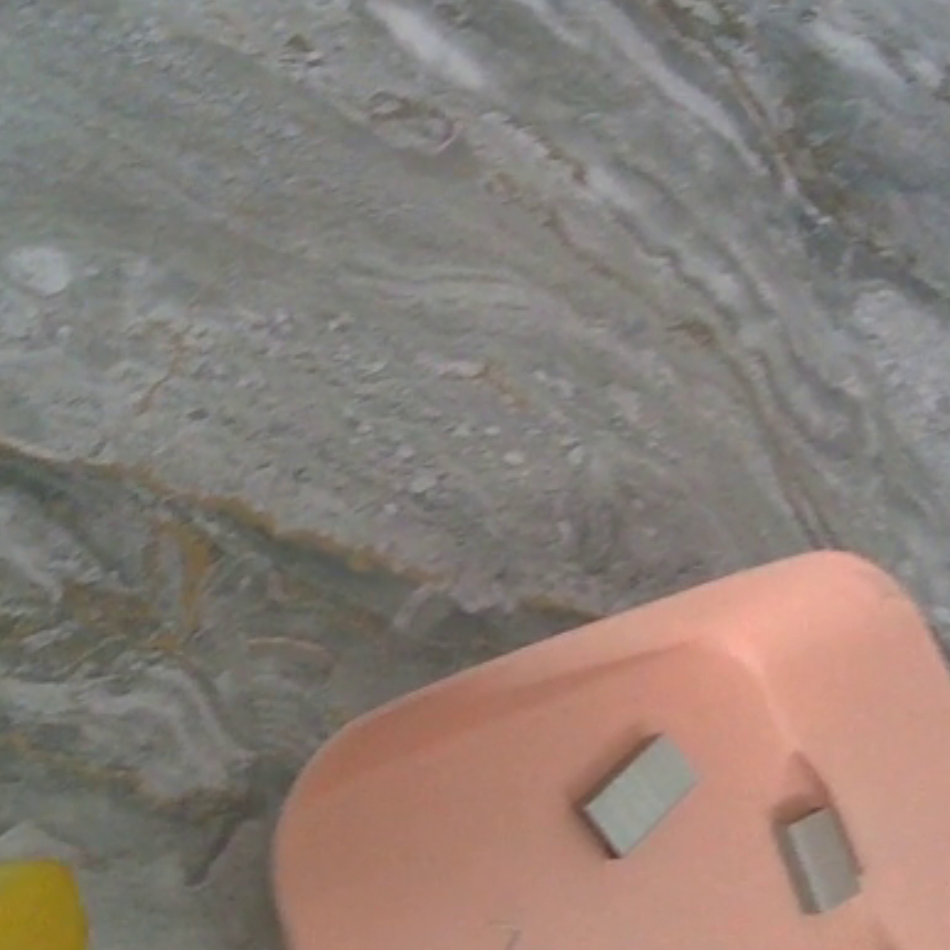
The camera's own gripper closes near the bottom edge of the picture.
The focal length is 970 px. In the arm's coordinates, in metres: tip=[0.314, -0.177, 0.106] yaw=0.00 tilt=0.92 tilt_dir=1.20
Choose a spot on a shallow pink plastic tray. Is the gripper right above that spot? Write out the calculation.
Shallow pink plastic tray: pixel (729, 675)
Where the gripper would land: (339, 928)
Offset right in the image: about 0.083 m
Offset up in the image: about 0.054 m
Image right, in the arm's axes = (cos(yaw), sin(yaw)) = (cos(0.00), sin(0.00)) = (1.000, 0.000)
Image up, in the arm's axes = (-sin(yaw), cos(yaw)) = (0.000, 1.000)
Move = offset right * image right + offset up * image up = 0.083 * (1.000, 0.000) + 0.054 * (0.000, 1.000) = (0.083, 0.054) m
Target = tip + move = (0.314, -0.177) + (0.083, 0.054) = (0.397, -0.123) m
Length of the move = sqrt(0.083^2 + 0.054^2) = 0.099 m
Lined up (within 0.02 m)? 0.099 >= 0.02, so no
